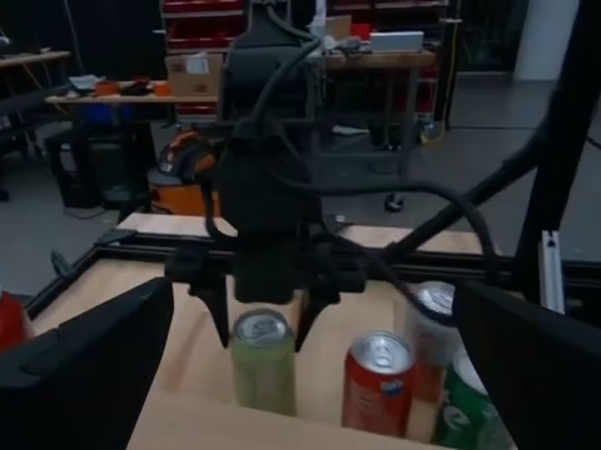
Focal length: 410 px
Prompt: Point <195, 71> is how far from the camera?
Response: about 2.53 m

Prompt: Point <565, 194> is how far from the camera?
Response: about 0.55 m

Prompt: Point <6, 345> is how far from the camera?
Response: about 0.20 m

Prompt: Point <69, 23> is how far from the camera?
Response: about 3.86 m

